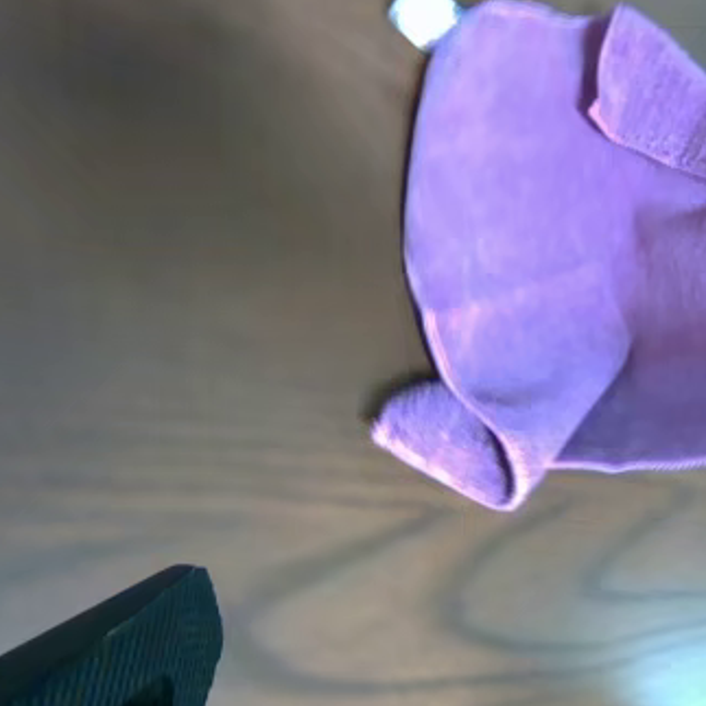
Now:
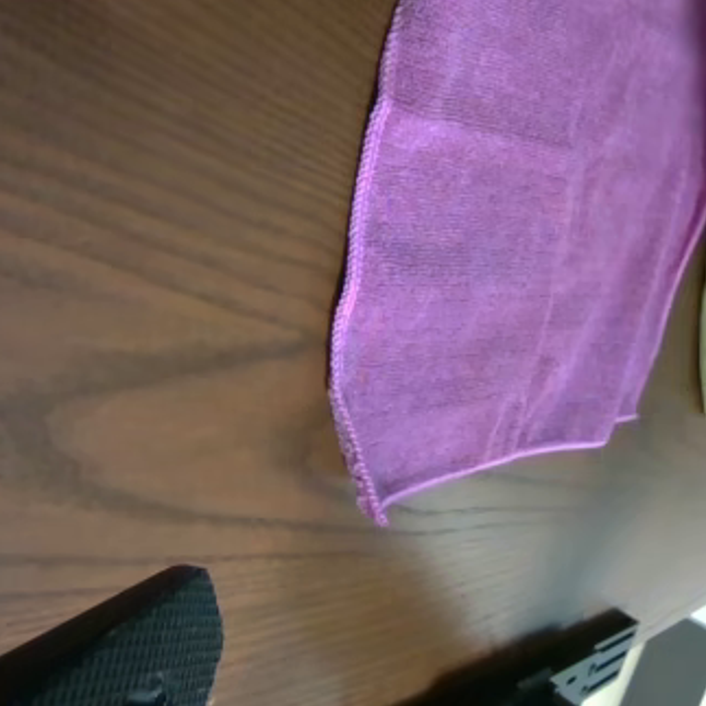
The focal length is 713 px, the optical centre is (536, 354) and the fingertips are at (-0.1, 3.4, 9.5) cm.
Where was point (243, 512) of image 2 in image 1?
[423, 676]
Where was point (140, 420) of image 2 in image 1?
[316, 612]
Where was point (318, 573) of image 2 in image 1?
out of view
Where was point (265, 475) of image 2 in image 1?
[430, 638]
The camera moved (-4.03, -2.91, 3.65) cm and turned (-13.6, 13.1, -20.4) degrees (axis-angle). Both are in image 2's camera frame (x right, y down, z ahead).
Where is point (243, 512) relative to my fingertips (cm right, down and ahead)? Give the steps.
Same point in image 1: (423, 676)
Lens distortion: small
With the camera's turn undone = (423, 676) rotated by (13.6, -13.1, 20.4) degrees = (184, 421)
Disparity in y = 421 - 512 = -91 px
Pixels from centre = 421 - 354 = 67 px
Depth = (focal length * move down - pixels from centre * move ahead) / disparity = (713 * (-2.91) - 67 * 3.65) / (-91) = (-2074.83 - 244.55) / (-91) = -2319.38 / (-91) = 25.5 cm
Right of the camera = (x - centre x) * depth / focal length = (243 - 536) * 25.5 / 713 = -10.5 cm
Down from the camera = (y - centre y) * depth / focal length = (512 - 354) * 25.5 / 713 = 5.7 cm
Offset = (right, down, depth) - fingertips = (-10.5, 5.7, 25.5) - (-0.1, 3.4, 9.5) = (-10.4, 2.3, 16.0) cm
Between the fingers? no
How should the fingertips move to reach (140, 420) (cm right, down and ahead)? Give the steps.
Same point in image 1: (316, 612)
Lens distortion: small
With the camera's turn undone = (316, 612) rotated by (13.6, -13.1, 20.4) degrees = (83, 326)
Disparity in y = 326 - 420 = -94 px
Pixels from centre = 326 - 354 = -28 px
Depth = (focal length * move down - pixels from centre * move ahead) / disparity = (713 * (-2.91) - (-28) * 3.65) / (-94) = (-2074.83 - (-102.2)) / (-94) = -1972.63 / (-94) = 21.0 cm
Right of the camera = (x - centre x) * depth / focal length = (140 - 536) * 21.0 / 713 = -11.7 cm
Down from the camera = (y - centre y) * depth / focal length = (420 - 354) * 21.0 / 713 = 1.9 cm
Offset = (right, down, depth) - fingertips = (-11.7, 1.9, 21.0) - (-0.1, 3.4, 9.5) = (-11.6, -1.5, 11.5) cm
Between the fingers? no
